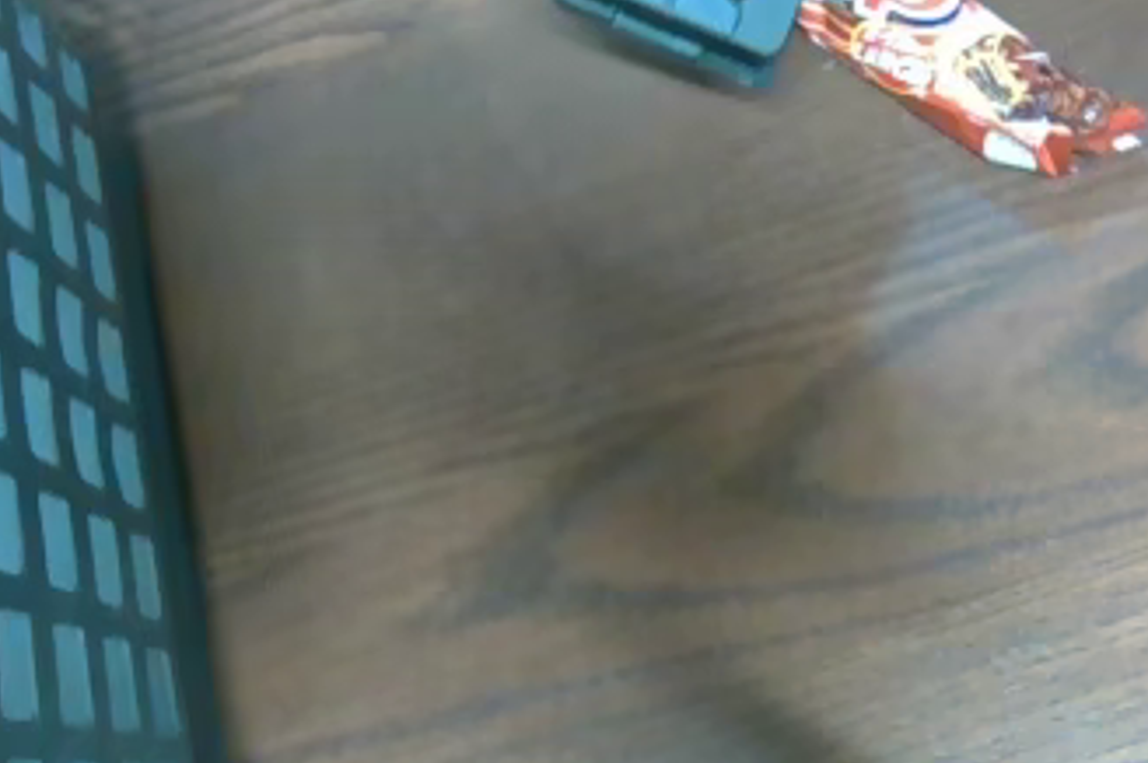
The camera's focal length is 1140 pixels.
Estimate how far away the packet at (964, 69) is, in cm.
40.2
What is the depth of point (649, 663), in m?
0.367
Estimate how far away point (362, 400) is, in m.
0.396
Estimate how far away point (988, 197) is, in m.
0.384
